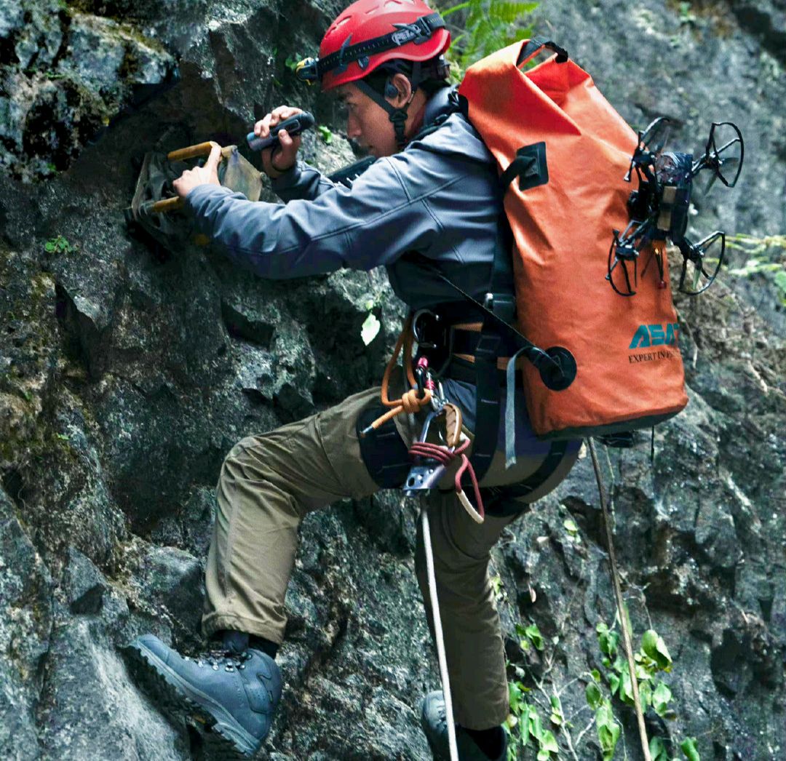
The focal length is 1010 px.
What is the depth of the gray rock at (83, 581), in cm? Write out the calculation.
Opposite edges: (75, 549), (75, 614)
Real size ≈ 25.8 cm
Size in pixels = 614 - 549 = 65 px
Distance from the camera = focal length * real size / size in pixels = 1010 * 25.8 / 65 = 400.9 cm
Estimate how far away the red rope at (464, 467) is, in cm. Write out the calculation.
Opposite edges: (412, 444), (484, 519)
Real size ≈ 40.9 cm
Size in pixels = sqrt((484 - 412)^2 + (519 - 444)^2) = 104 px
Distance from the camera = focal length * real size / size in pixels = 1010 * 40.9 / 104 = 397.2 cm
